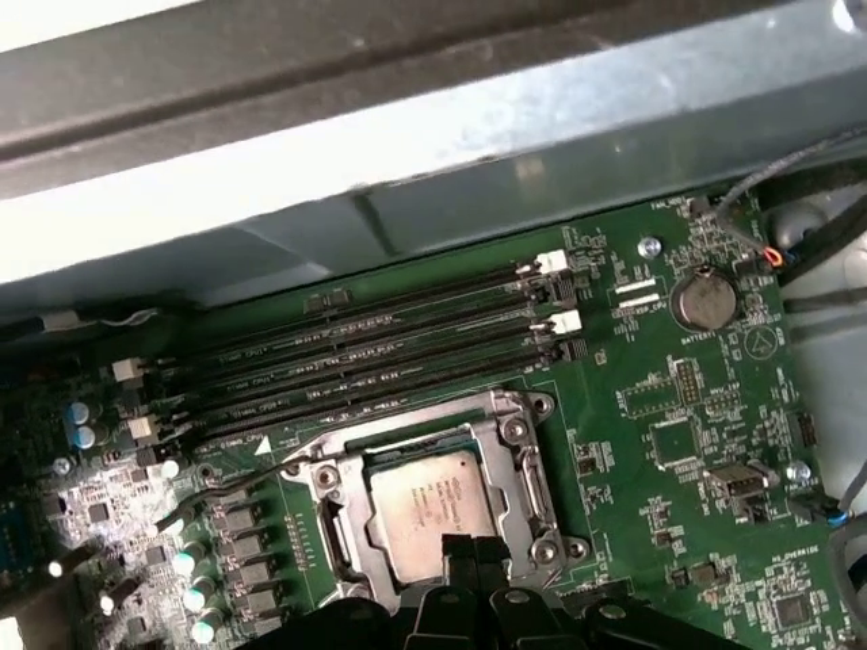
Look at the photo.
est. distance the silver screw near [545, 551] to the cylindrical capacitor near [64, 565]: 7 inches
